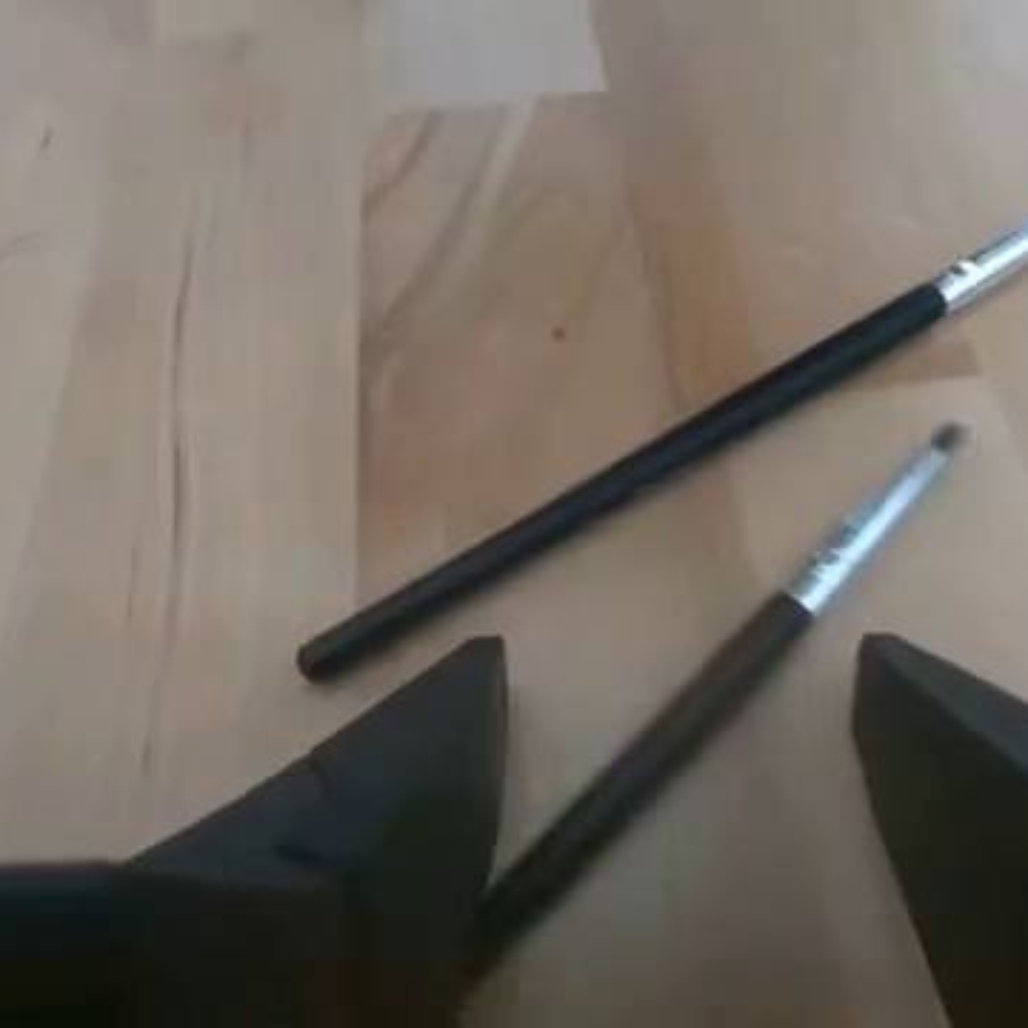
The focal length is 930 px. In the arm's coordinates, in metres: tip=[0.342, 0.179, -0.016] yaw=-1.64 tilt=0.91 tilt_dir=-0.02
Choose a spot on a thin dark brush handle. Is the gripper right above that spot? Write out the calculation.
Thin dark brush handle: at (798, 381)
Where the gripper would land: (692, 681)
Error right in the image ≈ 0.017 m
Error up in the image ≈ 0.044 m
Image right, in the arm's axes = (cos(yaw), sin(yaw)) = (cos(-1.64), sin(-1.64)) = (-0.069, -0.998)
Image up, in the arm's axes = (-sin(yaw), cos(yaw)) = (0.998, -0.069)
Move = error right * image right + error up * image up = 0.017 * (-0.069, -0.998) + 0.044 * (0.998, -0.069) = (0.043, -0.020) m
New position = tip + move = (0.342, 0.179) + (0.043, -0.020) = (0.385, 0.159) m
Length of the move = sqrt(0.043^2 + (-0.020)^2) = 0.047 m
Lined up (within 0.02 m)? 0.047 >= 0.02, so no
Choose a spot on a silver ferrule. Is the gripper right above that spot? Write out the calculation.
Silver ferrule: at (975, 275)
Where the gripper would land: (692, 681)
Error right in the image ≈ 0.047 m
Error up in the image ≈ 0.065 m
Image right, in the arm's axes = (cos(yaw), sin(yaw)) = (cos(-1.64), sin(-1.64)) = (-0.069, -0.998)
Image up, in the arm's axes = (-sin(yaw), cos(yaw)) = (0.998, -0.069)
Move = error right * image right + error up * image up = 0.047 * (-0.069, -0.998) + 0.065 * (0.998, -0.069) = (0.062, -0.051) m
New position = tip + move = (0.342, 0.179) + (0.062, -0.051) = (0.404, 0.128) m
Length of the move = sqrt(0.062^2 + (-0.051)^2) = 0.080 m
Lined up (within 0.02 m)? 0.080 >= 0.02, so no
